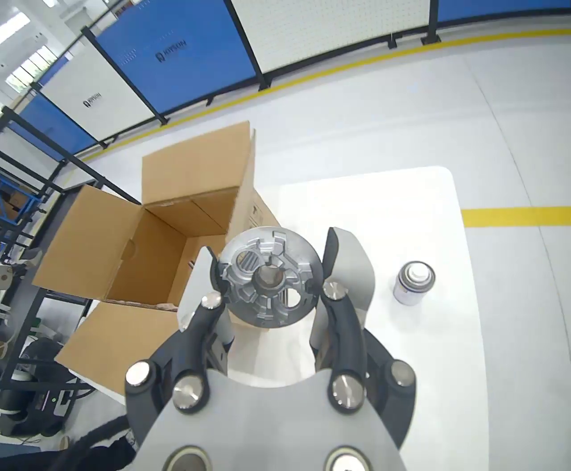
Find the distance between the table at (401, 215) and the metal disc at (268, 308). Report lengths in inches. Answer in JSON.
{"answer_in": 15.8}

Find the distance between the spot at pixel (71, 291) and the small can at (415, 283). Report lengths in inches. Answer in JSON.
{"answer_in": 23.0}

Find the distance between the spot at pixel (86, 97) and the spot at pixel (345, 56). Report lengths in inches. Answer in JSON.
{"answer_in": 122.6}

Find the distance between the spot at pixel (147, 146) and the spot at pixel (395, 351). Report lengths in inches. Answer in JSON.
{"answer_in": 126.4}

